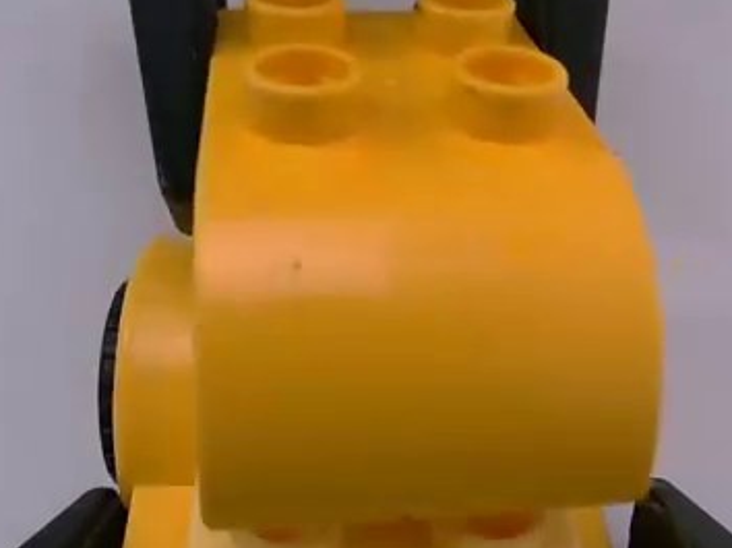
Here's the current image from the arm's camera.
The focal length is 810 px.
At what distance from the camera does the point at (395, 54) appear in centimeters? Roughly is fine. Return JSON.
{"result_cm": 8}
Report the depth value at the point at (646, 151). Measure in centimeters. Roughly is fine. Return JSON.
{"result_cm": 16}
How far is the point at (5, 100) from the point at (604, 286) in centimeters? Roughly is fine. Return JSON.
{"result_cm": 15}
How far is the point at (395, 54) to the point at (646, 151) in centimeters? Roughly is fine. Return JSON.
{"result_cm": 10}
